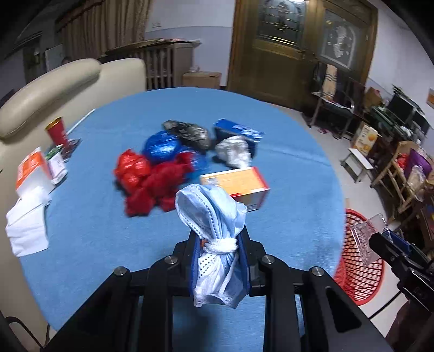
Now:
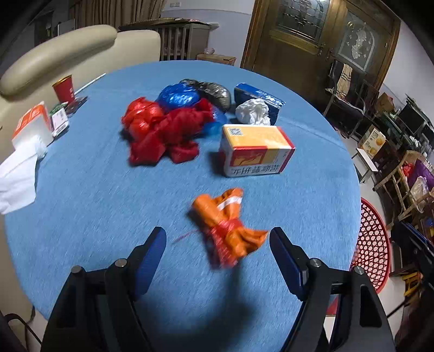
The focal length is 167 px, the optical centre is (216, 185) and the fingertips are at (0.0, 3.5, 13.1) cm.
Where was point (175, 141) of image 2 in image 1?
[162, 194]
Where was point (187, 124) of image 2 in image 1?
[170, 178]
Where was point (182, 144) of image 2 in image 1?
[168, 195]
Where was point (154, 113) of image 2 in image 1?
[141, 168]
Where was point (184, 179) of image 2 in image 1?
[173, 226]
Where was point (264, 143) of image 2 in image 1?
[239, 189]
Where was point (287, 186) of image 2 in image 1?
[266, 220]
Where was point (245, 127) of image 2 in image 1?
[222, 174]
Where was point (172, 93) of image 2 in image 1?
[155, 144]
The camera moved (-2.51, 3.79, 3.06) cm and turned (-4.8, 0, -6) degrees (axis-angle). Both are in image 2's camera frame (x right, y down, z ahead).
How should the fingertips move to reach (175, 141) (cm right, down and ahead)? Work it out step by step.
Same point in image 1: (162, 194)
Lens distortion: too large to triangulate
Estimated depth ≈ 18.9 cm
Right of the camera ≈ -4.9 cm
Down from the camera ≈ -5.3 cm
Offset = (right, down, depth) - fingertips = (-4.9, -5.3, 18.9) - (0.0, 3.5, 13.1) = (-4.9, -8.8, 5.8) cm
Between the fingers? no
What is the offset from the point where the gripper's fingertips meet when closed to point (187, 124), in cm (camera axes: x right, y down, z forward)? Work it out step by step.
Same point in image 1: (170, 178)
Lens distortion: too large to triangulate
Estimated depth ≈ 18.3 cm
Right of the camera ≈ -3.3 cm
Down from the camera ≈ -7.2 cm
Offset = (right, down, depth) - fingertips = (-3.3, -7.2, 18.3) - (0.0, 3.5, 13.1) = (-3.3, -10.7, 5.2) cm
Between the fingers? no
